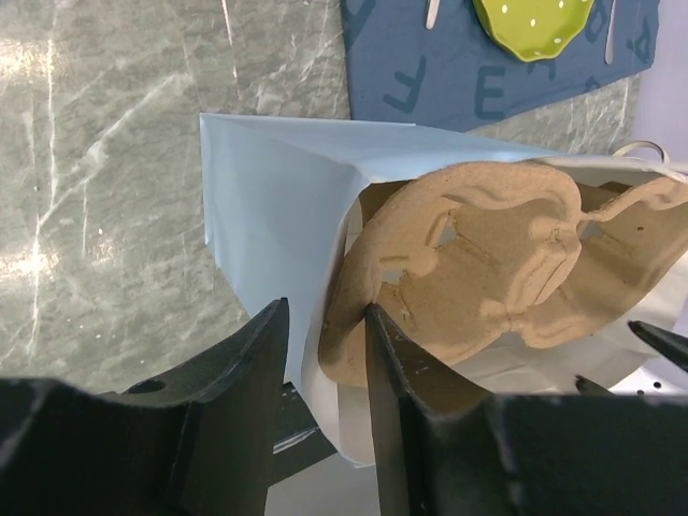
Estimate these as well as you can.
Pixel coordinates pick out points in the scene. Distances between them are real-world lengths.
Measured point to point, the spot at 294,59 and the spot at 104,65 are 14.4 cm apart.
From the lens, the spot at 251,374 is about 9.0 cm away.
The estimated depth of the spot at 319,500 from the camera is 54.1 cm.
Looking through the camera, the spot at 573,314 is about 22.9 cm away.
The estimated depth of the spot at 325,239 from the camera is 13.9 cm.
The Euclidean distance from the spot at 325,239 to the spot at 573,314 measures 16.4 cm.
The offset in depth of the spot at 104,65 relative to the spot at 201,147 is -4.4 cm.
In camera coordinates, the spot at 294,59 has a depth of 35.5 cm.
